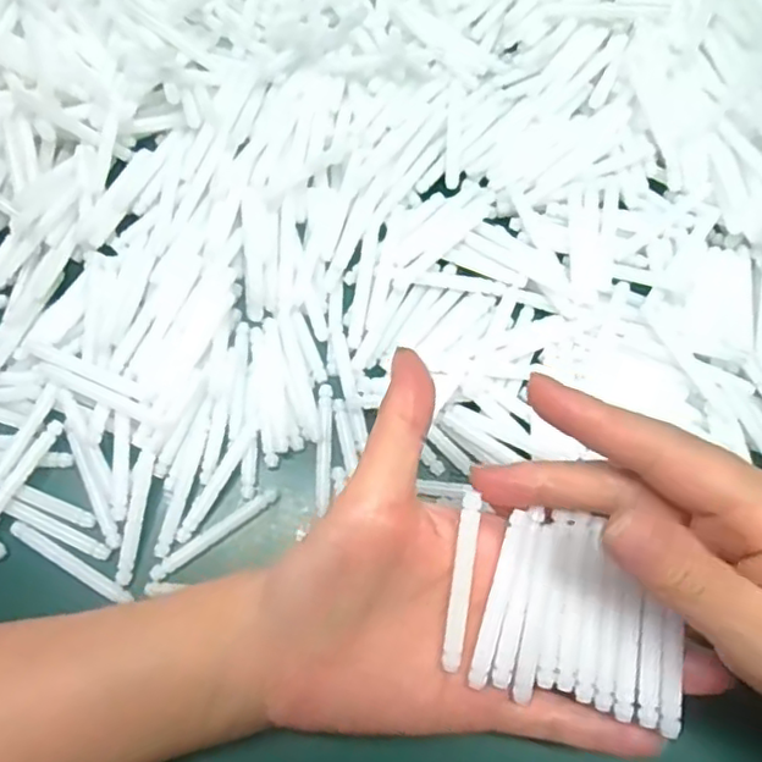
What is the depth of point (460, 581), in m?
0.235
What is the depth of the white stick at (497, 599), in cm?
23.7
